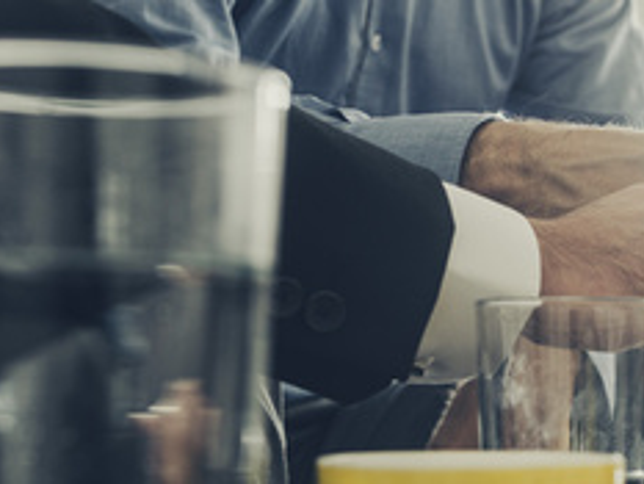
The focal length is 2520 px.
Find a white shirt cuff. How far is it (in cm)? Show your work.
Location: (476, 277)
Opposite edges: (438, 380), (501, 206)
Size in pixels = sqrt((501 - 438)^2 + (380 - 206)^2) = 185 px
True size ≈ 10.0 cm
Distance from the camera = focal length * true size / size in pixels = 2520 * 10.0 / 185 = 136.2 cm
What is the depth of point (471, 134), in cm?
172.4
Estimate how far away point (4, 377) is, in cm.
80.4
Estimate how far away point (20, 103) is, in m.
0.793
